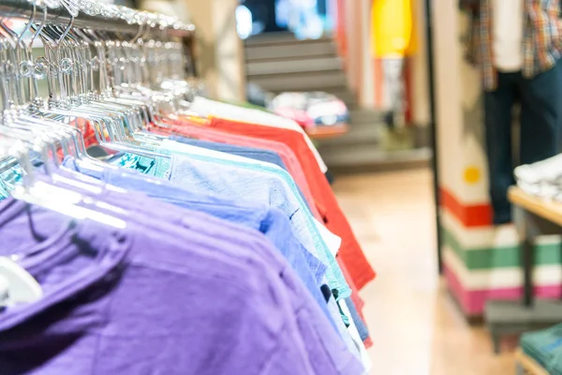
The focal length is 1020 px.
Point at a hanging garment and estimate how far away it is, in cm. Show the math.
Pixel: (318, 193)
Opposite edges: (217, 118), (373, 277)
Apparent span = √((373 - 217)² + (277 - 118)²) = 223 px
Physical span ≈ 42.7 cm
Depth = focal length × physical span / apparent span = 1020 × 42.7 / 223 = 195.3 cm
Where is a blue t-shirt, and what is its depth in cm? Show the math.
Pixel: (223, 212)
Opposite edges: (67, 157), (326, 268)
Apparent span = √((326 - 67)² + (268 - 157)²) = 282 px
Physical span ≈ 43.2 cm
Depth = focal length × physical span / apparent span = 1020 × 43.2 / 282 = 156.3 cm
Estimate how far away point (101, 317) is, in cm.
145.5
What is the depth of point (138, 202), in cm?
150.9
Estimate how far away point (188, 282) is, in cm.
145.4
